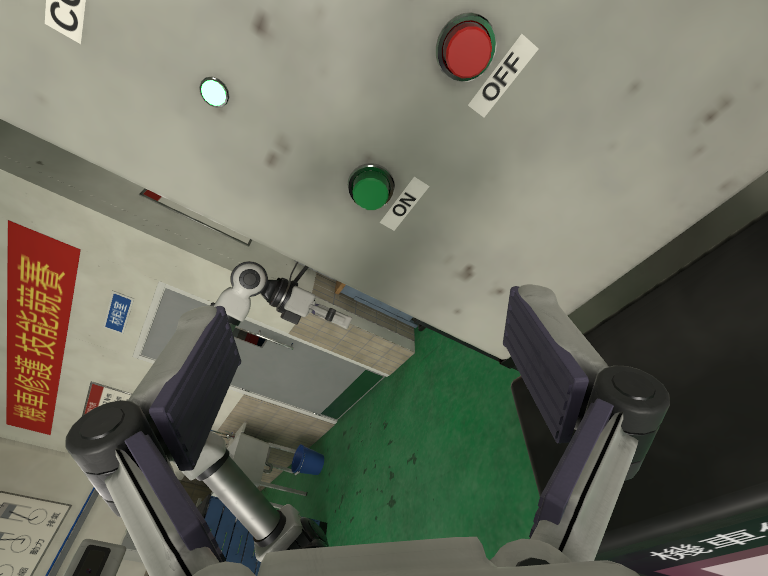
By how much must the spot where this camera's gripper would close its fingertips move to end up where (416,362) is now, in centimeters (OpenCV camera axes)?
(28.5, 63.0, 324.5)

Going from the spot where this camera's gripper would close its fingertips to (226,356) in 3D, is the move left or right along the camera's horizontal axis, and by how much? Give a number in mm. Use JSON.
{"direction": "left", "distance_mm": 47}

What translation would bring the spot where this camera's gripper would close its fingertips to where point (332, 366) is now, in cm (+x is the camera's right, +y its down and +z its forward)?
(-47.6, 72.0, 352.2)

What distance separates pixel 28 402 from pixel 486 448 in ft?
15.422

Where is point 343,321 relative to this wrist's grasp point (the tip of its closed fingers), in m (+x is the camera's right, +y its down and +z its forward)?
(-0.079, 0.056, 0.670)

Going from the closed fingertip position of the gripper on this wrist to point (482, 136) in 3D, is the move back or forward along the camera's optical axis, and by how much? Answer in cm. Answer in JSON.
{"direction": "forward", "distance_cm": 9.1}

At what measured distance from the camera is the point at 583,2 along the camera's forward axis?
185 millimetres

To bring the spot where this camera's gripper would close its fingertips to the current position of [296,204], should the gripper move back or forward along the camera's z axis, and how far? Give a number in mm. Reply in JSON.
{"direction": "forward", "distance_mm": 122}

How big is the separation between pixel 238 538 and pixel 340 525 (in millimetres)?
811

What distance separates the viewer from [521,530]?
1.873 meters

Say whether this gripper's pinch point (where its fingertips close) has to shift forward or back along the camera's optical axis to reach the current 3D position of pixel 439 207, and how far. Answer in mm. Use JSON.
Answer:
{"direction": "forward", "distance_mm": 122}

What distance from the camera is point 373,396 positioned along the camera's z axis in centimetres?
380.5

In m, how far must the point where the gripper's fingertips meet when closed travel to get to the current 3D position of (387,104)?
0.140

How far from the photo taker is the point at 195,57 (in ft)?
0.663

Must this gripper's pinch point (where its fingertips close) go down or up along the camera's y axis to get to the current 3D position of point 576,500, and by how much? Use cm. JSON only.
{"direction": "down", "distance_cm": 2.5}

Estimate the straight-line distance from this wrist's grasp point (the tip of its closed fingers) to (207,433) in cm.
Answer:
5.9

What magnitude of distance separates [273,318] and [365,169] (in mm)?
3128

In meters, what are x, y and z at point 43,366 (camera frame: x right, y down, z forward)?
(-3.206, 0.739, 3.687)

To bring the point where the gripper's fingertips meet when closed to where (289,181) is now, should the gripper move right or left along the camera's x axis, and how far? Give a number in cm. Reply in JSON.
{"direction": "left", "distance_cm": 5.5}

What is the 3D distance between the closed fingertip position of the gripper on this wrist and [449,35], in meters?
0.151
